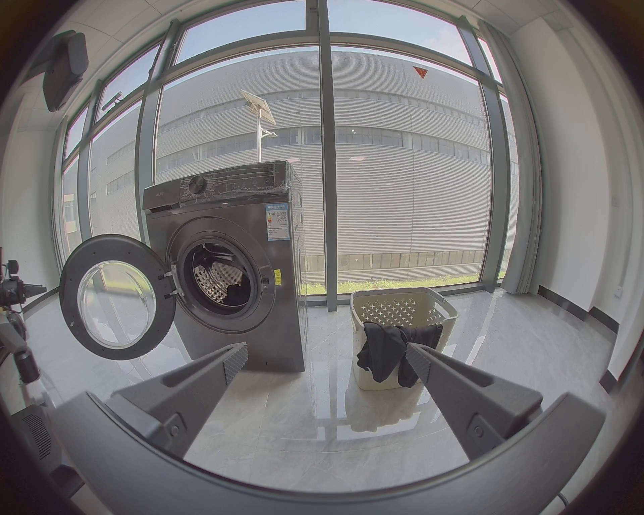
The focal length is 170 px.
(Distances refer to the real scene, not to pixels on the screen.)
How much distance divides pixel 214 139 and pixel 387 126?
3.959 ft

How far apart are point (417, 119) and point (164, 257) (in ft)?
5.474

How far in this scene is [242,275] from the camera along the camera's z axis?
0.620m

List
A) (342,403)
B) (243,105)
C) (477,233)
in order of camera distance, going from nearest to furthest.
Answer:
(342,403)
(243,105)
(477,233)

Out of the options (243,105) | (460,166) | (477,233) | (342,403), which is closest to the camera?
(342,403)

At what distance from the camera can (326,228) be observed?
1.028 m

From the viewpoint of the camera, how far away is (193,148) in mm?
977

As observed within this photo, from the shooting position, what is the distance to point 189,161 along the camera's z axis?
1.003 m

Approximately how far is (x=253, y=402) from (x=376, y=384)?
0.494 meters

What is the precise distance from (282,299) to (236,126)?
3.936 ft

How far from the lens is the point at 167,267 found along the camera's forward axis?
21.21 inches

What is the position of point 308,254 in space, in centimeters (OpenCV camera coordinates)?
(-9.8, -1.7, 119.2)

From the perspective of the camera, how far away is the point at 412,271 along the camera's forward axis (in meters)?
1.281

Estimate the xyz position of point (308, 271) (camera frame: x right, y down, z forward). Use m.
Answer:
(-0.096, 0.103, 1.226)

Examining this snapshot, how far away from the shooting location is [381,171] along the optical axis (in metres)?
1.062

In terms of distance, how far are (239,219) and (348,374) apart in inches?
30.00

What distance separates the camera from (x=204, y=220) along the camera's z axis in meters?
0.499

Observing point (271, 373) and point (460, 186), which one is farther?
point (460, 186)

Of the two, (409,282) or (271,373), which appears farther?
(409,282)

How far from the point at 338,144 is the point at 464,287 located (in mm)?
1552

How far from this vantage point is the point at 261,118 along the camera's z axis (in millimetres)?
935

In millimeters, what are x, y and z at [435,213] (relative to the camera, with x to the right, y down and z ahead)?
(851, -330, 1154)

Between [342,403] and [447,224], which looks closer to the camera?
[342,403]
